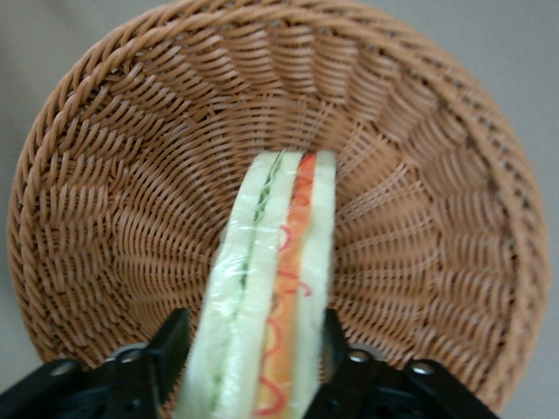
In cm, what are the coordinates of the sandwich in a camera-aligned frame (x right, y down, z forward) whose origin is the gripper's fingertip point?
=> 0.9, -2.5, -2.2
